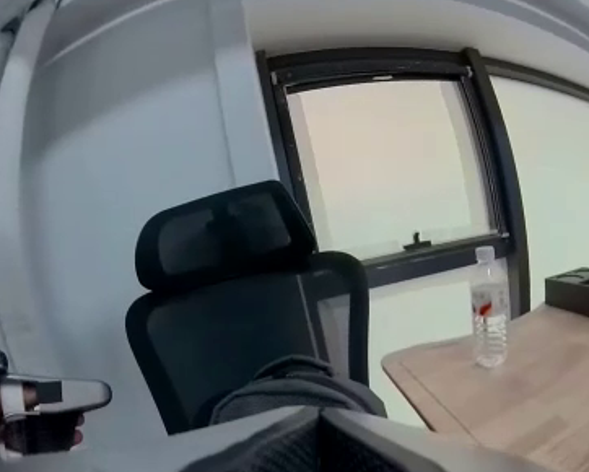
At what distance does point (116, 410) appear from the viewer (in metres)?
0.534

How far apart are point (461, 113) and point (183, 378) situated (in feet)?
4.494

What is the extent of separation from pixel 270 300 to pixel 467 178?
3.168 ft

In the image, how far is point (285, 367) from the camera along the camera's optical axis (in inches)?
14.32

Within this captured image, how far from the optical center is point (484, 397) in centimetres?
26.3

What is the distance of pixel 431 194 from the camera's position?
0.897 metres

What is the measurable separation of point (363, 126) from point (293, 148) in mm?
287

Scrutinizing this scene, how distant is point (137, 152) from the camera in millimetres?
593

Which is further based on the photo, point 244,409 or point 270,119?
point 270,119

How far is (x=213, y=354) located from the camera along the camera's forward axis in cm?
45.2

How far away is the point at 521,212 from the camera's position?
800mm

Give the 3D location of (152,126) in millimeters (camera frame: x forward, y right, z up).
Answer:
(598, -368, 295)

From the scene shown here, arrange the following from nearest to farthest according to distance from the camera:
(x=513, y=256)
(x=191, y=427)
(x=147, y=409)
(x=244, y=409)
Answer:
(x=244, y=409) < (x=191, y=427) < (x=147, y=409) < (x=513, y=256)

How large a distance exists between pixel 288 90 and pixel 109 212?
0.719 meters

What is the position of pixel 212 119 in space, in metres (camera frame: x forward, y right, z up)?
(0.594, -0.203, 0.291)

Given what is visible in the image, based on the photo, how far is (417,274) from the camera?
831 mm

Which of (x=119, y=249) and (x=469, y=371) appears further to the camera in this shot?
(x=119, y=249)

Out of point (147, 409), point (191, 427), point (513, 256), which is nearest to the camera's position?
point (191, 427)

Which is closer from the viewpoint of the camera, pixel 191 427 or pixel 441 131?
pixel 191 427

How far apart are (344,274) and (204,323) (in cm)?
30.3

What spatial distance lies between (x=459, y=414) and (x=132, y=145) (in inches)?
35.58

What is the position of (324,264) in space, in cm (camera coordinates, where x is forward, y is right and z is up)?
(48.5, 6.0, -5.6)

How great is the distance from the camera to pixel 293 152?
87.3cm
